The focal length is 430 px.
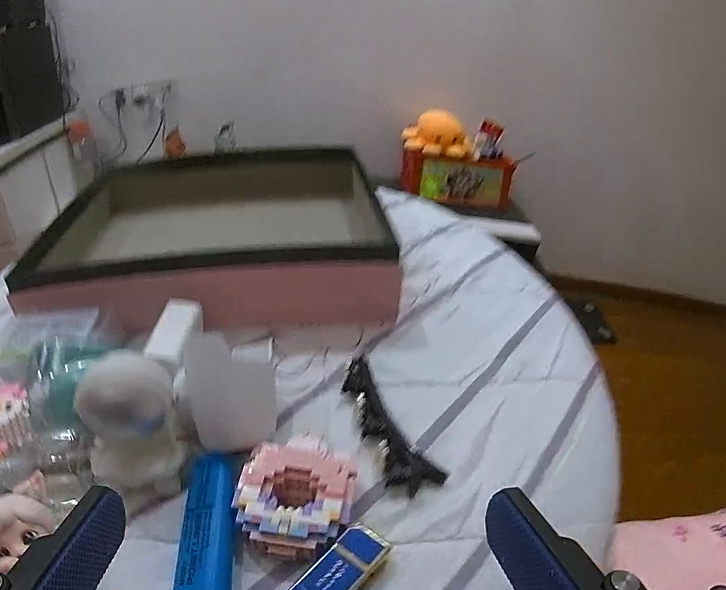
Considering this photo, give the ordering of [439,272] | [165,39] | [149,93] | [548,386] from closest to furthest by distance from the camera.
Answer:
[548,386] → [439,272] → [165,39] → [149,93]

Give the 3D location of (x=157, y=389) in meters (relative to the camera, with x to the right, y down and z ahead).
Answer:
(-0.089, 0.039, 0.169)

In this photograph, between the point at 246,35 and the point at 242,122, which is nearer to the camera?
the point at 246,35

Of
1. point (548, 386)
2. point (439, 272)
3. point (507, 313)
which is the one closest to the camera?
point (548, 386)

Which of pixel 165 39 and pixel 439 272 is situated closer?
pixel 439 272

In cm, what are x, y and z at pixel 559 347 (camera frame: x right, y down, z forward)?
(14.4, 3.3, 29.1)

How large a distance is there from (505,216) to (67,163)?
1421mm

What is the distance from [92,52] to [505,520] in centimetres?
164.9

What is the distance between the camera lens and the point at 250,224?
406 mm

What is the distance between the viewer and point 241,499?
160mm

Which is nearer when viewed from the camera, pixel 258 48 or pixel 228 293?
pixel 228 293

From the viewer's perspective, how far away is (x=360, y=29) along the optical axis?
1.19 m

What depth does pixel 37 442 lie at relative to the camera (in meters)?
0.17

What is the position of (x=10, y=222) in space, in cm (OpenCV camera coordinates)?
(-94.3, -25.0, 88.8)

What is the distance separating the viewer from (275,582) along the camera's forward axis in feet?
0.48

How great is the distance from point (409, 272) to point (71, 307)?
0.846ft

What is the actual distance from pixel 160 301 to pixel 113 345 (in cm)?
4.3

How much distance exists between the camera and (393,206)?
461 mm

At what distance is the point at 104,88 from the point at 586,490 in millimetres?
1629

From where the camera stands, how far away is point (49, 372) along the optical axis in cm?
18.2

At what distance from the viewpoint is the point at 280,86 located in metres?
1.27

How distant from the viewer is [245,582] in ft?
0.48

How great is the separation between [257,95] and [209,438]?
1.34 meters
